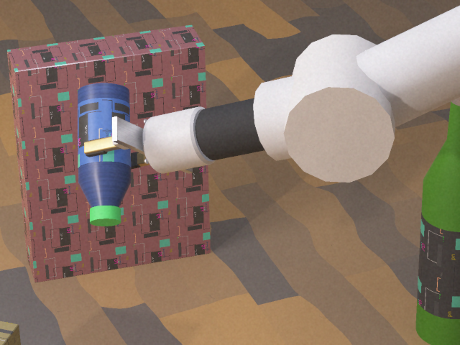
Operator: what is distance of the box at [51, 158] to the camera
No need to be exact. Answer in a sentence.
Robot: From where the picture was taken, the box at [51, 158] is about 1.8 m away.
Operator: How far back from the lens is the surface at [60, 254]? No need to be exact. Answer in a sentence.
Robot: Seen from the camera, the surface at [60, 254] lies at a depth of 1.9 m.
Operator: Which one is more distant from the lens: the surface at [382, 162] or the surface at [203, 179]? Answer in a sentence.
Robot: Comparing the surface at [203, 179] and the surface at [382, 162], the more distant object is the surface at [203, 179].
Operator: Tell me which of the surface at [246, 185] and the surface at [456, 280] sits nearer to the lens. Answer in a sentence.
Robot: Comparing how far the surface at [246, 185] and the surface at [456, 280] are from the camera, the nearer is the surface at [456, 280].
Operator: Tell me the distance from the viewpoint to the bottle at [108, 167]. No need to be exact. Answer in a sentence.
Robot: In camera coordinates, the bottle at [108, 167] has a depth of 1.5 m.
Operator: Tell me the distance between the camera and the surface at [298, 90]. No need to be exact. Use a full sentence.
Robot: The distance between the camera and the surface at [298, 90] comes out to 1.4 m.
